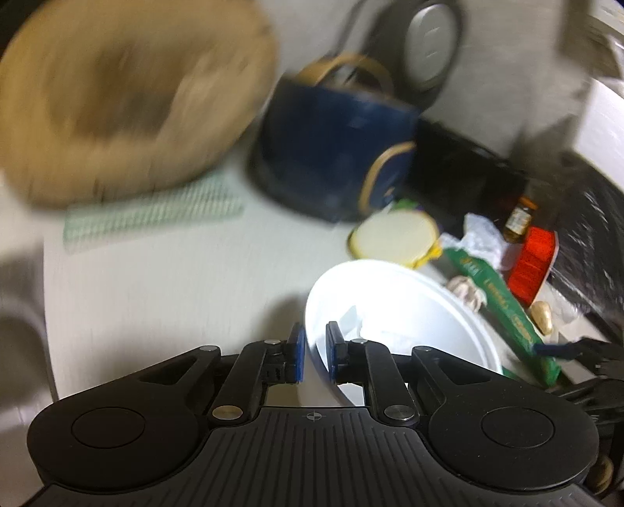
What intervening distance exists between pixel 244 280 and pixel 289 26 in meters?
0.421

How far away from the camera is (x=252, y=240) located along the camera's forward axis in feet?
1.111

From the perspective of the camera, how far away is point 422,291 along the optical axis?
8.32 inches

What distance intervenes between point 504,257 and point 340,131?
33.9cm

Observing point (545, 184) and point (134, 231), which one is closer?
point (134, 231)

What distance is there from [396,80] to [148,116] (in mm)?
447

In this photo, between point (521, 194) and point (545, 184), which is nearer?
point (521, 194)

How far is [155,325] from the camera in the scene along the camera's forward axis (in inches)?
8.41

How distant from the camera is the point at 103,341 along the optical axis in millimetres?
184

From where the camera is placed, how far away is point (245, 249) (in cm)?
32.1

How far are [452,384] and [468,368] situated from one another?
0.046ft

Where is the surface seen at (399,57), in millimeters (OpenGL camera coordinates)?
(165, 382, -445)

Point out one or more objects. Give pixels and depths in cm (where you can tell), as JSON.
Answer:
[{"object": "white paper cup", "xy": [410, 312]}, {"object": "dark blue appliance", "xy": [335, 148], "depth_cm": 32.4}, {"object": "small brown bottle", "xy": [518, 222], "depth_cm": 55.3}, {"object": "straw basket", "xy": [128, 97], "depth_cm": 25.5}]

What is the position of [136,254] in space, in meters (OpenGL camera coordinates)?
(-0.186, 0.004, -0.268)

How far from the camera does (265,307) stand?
0.868 feet

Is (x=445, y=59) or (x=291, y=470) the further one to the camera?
(x=445, y=59)

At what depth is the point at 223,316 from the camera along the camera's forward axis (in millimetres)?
244

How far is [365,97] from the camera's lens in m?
0.293
